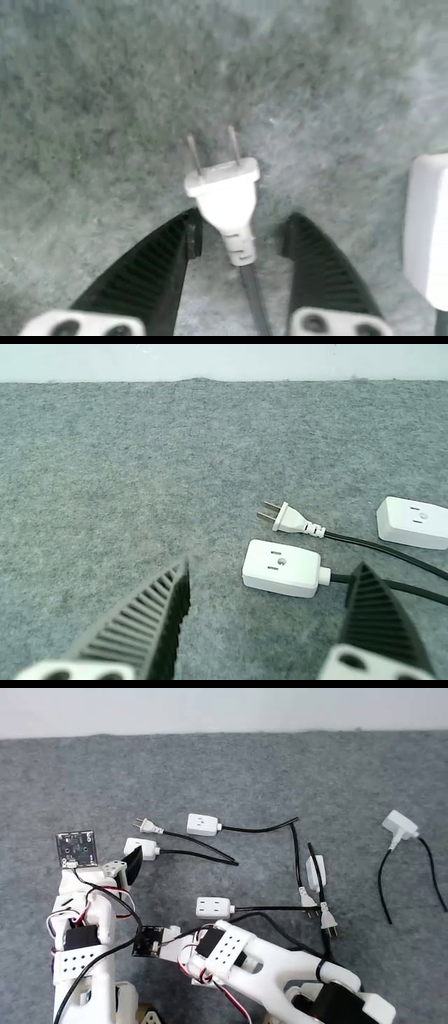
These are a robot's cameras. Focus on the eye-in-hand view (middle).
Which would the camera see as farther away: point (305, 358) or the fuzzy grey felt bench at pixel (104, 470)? point (305, 358)
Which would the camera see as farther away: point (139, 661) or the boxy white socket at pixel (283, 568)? boxy white socket at pixel (283, 568)
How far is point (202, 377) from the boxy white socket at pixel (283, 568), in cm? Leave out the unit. 28.8
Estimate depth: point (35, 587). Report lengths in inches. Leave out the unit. 9.2
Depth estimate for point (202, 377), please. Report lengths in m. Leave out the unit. 0.402
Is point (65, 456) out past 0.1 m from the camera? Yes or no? yes
